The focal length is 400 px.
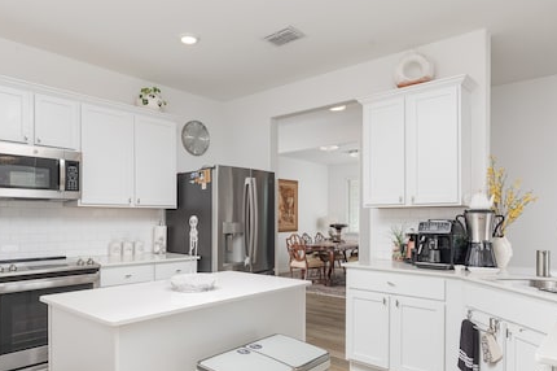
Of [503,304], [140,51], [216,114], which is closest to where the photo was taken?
[503,304]

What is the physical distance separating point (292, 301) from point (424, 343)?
126cm

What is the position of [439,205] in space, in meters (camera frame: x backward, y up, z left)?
(-3.32, -0.17, -1.25)

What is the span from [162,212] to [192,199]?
49 cm

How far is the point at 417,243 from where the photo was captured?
132 inches

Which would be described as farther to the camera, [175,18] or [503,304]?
[175,18]

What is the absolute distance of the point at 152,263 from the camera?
3.57 metres

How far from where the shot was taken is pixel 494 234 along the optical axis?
127 inches

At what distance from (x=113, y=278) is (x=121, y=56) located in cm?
205

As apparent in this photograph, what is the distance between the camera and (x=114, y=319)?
1389 mm

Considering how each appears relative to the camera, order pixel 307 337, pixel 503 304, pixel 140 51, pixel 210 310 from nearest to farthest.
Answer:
1. pixel 210 310
2. pixel 503 304
3. pixel 140 51
4. pixel 307 337

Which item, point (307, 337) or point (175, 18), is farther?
point (307, 337)

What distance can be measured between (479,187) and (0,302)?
3708 millimetres

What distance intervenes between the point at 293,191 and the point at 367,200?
6.10m

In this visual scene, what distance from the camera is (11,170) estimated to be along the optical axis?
9.32 feet

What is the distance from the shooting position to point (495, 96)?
5064 mm

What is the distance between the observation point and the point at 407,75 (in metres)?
3.71

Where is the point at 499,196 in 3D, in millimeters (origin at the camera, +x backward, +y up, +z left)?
(-3246, -97, -1653)

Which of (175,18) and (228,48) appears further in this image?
(228,48)

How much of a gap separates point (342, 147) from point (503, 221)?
5.41 meters

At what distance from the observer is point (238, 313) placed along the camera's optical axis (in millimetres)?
1985

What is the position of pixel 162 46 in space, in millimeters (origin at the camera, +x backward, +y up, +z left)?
(-3516, 1219, 1032)

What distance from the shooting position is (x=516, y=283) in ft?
8.44
